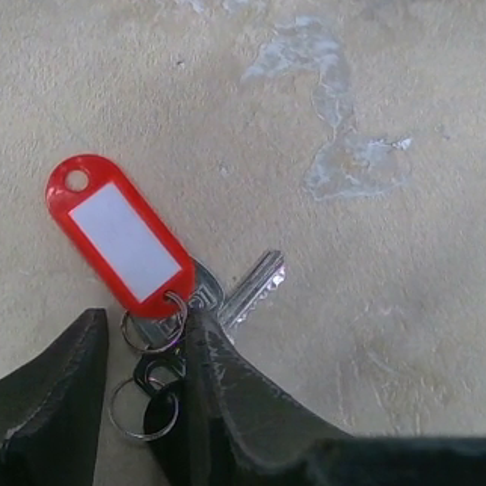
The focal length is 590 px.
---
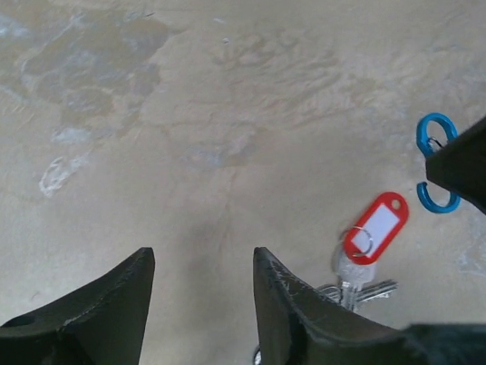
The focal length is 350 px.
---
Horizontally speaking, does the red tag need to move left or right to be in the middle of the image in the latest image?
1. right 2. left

2.

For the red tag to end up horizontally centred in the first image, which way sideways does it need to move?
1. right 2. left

1.

